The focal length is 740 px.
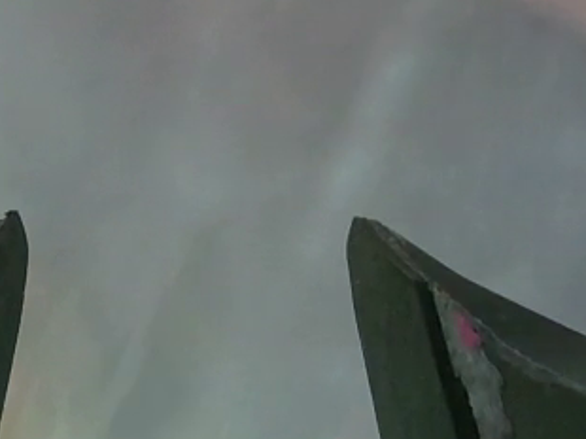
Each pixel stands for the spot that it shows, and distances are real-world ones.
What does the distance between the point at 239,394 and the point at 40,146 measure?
0.107 meters

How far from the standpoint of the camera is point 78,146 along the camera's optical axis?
0.240m

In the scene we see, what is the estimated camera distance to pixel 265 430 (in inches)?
8.90

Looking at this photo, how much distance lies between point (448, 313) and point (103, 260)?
0.164 metres

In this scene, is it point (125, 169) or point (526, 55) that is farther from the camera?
point (125, 169)

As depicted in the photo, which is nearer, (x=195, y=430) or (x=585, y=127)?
(x=585, y=127)

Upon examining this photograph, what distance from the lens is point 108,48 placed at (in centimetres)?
22.7

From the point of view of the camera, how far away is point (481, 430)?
0.298ft

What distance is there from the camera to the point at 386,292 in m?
0.129

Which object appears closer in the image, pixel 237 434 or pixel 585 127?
pixel 585 127

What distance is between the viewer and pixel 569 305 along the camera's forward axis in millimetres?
179

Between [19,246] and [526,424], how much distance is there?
4.10 inches

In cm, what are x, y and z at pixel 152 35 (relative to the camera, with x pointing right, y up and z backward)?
(-4.3, 5.6, -21.8)

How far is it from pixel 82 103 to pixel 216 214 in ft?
0.202

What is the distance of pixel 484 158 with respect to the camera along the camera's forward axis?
18.1cm

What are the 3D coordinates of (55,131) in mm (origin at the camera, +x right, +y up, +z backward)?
(-81, 30, -244)

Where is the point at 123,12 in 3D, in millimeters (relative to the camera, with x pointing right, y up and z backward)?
(-53, 65, -222)

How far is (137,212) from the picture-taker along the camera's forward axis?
234mm

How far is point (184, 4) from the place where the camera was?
0.692 ft

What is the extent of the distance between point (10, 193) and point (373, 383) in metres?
0.170

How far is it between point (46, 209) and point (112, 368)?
59 millimetres
